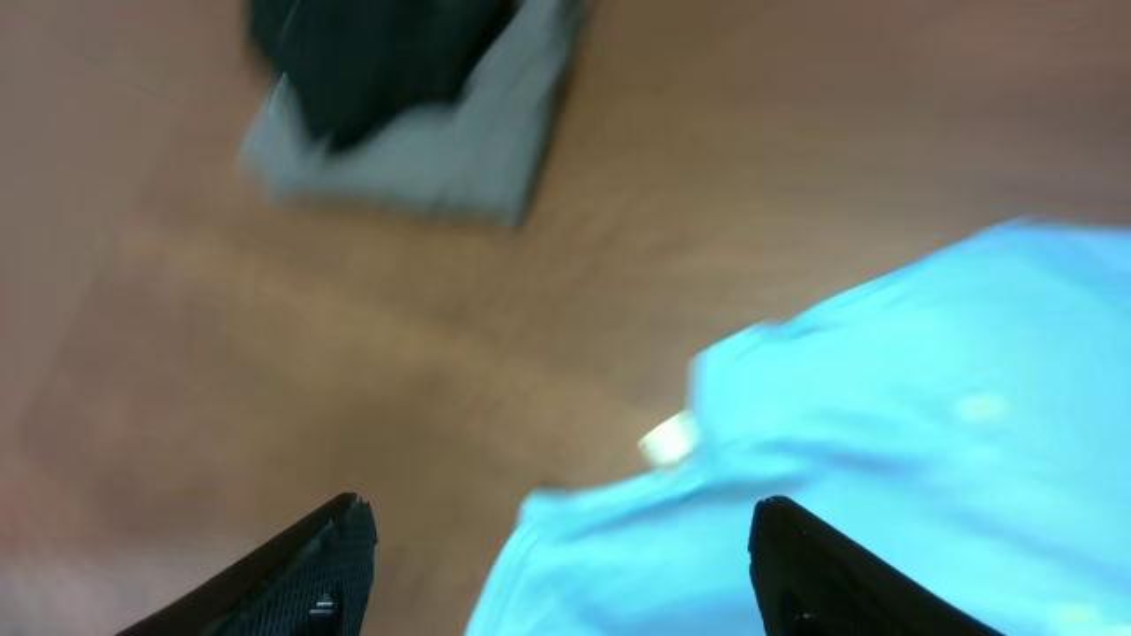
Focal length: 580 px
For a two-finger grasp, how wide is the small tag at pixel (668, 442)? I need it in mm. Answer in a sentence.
Edge to edge, the small tag at pixel (668, 442) spans 28 mm.
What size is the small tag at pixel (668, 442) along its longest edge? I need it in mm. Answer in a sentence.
In the real world, the longest dimension of the small tag at pixel (668, 442) is about 41 mm.
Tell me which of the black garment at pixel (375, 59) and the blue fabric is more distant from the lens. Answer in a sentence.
Of the black garment at pixel (375, 59) and the blue fabric, the more remote from the camera is the black garment.
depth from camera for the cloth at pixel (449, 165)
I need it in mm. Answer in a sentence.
The cloth at pixel (449, 165) has a depth from the camera of 456 mm.
